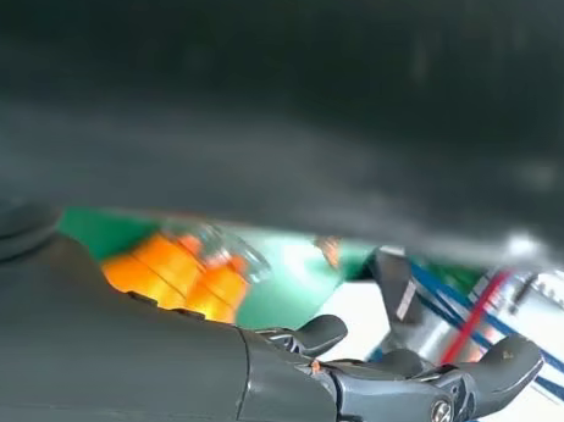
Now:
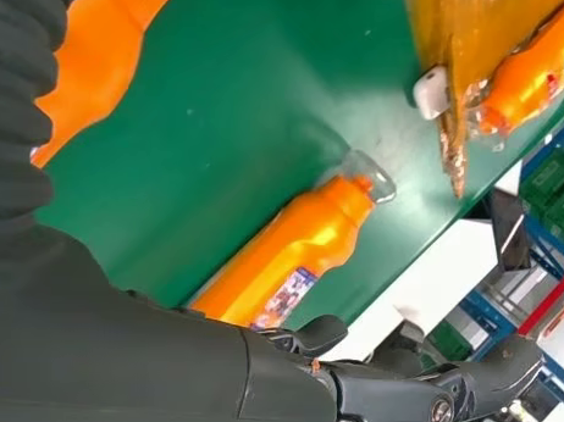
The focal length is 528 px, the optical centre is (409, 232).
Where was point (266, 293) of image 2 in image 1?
hidden
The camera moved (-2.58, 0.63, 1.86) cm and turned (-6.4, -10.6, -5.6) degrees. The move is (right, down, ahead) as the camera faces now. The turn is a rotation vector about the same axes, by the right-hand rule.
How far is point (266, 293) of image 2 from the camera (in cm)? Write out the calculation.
In image 1: hidden, so can't triangulate
Depth ≈ 43.1 cm
